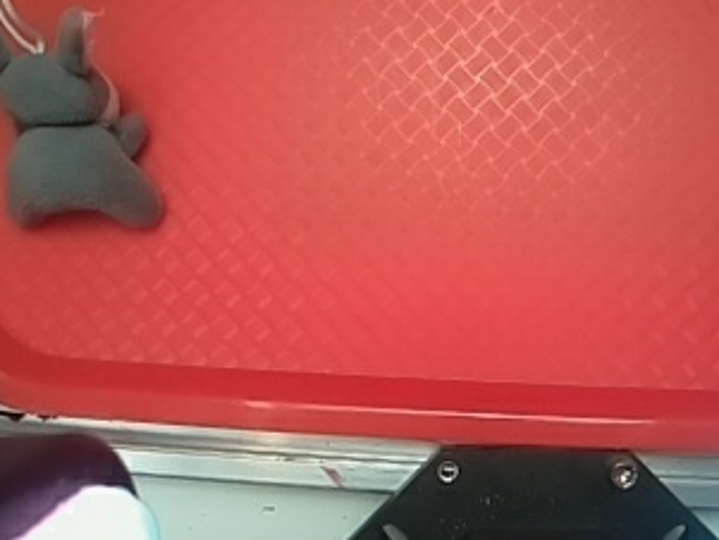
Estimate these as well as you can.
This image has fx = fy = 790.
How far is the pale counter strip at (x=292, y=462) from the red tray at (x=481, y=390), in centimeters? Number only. 7.3
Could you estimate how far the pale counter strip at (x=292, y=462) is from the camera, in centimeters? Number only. 29.2
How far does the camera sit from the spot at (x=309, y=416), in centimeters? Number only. 27.8
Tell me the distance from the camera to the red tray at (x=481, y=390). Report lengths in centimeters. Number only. 27.7
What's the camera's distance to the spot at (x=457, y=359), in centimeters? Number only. 28.2
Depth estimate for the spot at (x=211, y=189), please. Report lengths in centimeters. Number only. 29.3
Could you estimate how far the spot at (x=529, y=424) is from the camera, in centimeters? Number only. 26.6
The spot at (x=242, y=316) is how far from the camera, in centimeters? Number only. 29.2
